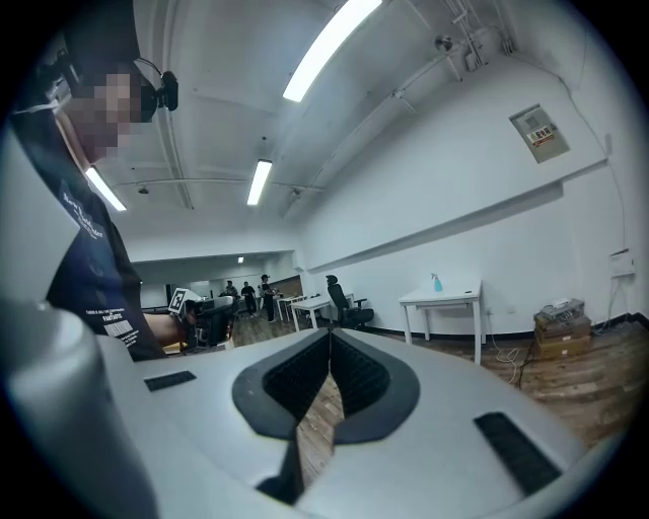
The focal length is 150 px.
| front-most of pixel column 302, row 319, the bottle at column 436, row 283 | the bottle at column 436, row 283 |
| depth at pixel column 212, row 224 | 326 cm |
| pixel column 274, row 241 depth from viewpoint | 408 cm |
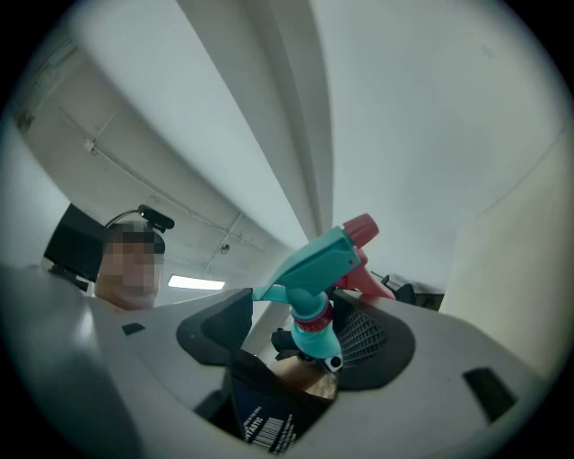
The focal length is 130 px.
| front-most of pixel column 395, row 198, pixel column 263, row 209 | pixel column 395, row 198 |
| depth at pixel column 409, row 257 | 72 cm |
| pixel column 391, row 202 depth from viewpoint | 47 cm |
